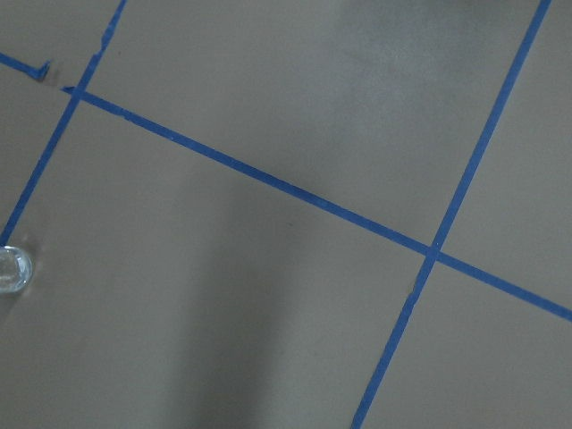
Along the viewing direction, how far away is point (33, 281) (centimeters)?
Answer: The depth is 42.3 cm.
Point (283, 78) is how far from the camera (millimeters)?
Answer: 426 mm, roughly.
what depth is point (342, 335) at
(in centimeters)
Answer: 40.7 cm, roughly.
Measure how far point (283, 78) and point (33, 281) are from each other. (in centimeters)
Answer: Somewhere around 33.1 cm.
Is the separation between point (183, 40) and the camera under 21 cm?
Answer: nope
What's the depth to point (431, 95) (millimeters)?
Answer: 419 mm from the camera.
